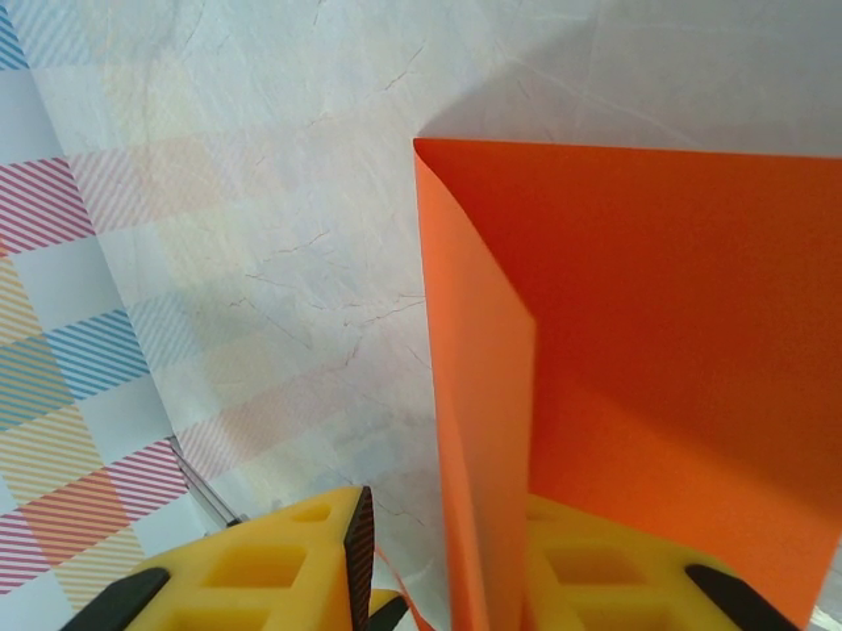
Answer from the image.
Query: Sideways move to line up with the orange paper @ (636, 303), please.
Result: Right: 3.7cm.
Query: Approach-axis distance from fingertips to the orange paper, please.
Result: 1.5cm.
Query: In the gripper frame, where vertically is the orange paper compared with the gripper's line of pointing?
Result: Up: 3.5cm.
